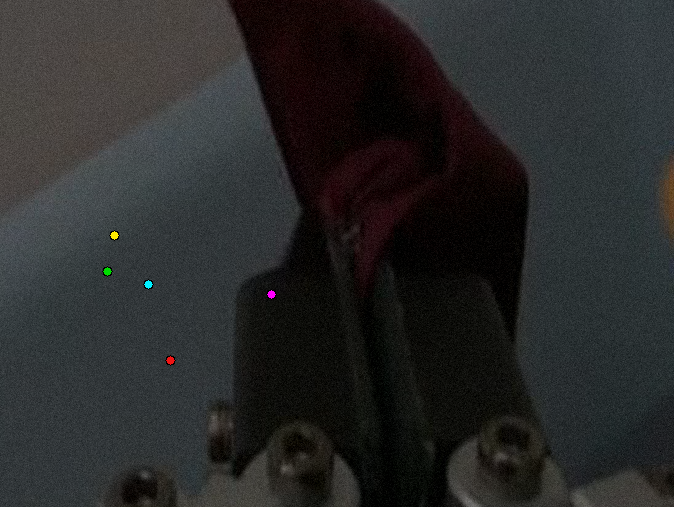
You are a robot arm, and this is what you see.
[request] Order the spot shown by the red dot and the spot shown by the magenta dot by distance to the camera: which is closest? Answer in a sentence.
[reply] It looks like the spot shown by the magenta dot is nearer.
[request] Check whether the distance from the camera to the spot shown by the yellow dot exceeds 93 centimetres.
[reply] no
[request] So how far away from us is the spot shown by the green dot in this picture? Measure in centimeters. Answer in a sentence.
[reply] Its depth is about 54.4 centimetres.
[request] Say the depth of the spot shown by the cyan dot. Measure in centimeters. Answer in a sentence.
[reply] The spot shown by the cyan dot sits about 55.6 centimetres away.
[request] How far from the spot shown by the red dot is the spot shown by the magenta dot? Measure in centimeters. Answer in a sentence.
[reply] That's roughly 45.9 centimetres.
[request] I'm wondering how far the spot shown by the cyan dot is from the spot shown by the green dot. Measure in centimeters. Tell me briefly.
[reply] 3.0 centimetres
